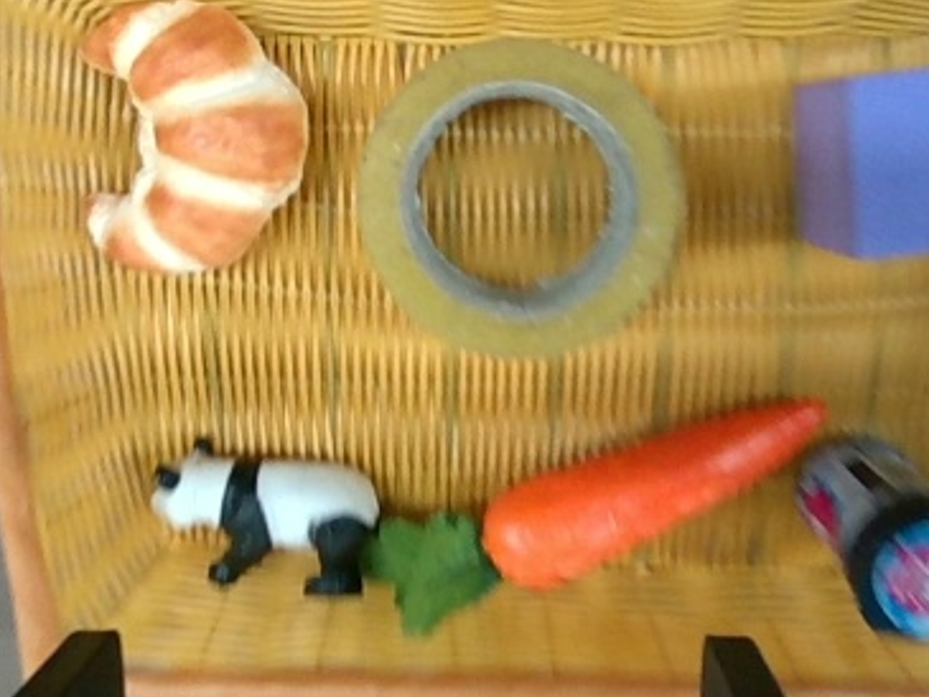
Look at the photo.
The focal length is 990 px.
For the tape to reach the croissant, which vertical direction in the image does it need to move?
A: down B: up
B
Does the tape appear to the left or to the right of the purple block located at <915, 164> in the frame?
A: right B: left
B
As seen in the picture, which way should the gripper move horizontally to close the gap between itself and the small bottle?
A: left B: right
B
